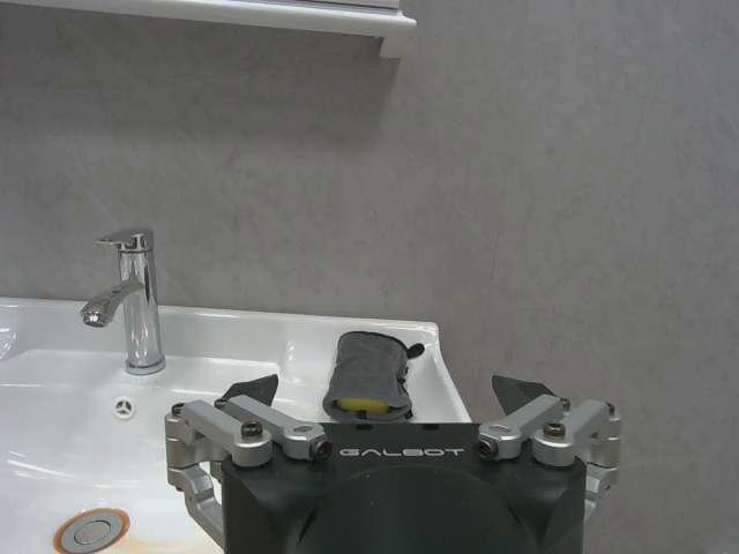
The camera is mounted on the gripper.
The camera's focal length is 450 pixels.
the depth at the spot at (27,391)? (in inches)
21.7in
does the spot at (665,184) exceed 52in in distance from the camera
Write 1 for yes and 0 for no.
0
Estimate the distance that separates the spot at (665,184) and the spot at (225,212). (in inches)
25.1in
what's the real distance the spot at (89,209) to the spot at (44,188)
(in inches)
2.5in
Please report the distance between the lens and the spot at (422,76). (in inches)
23.9in
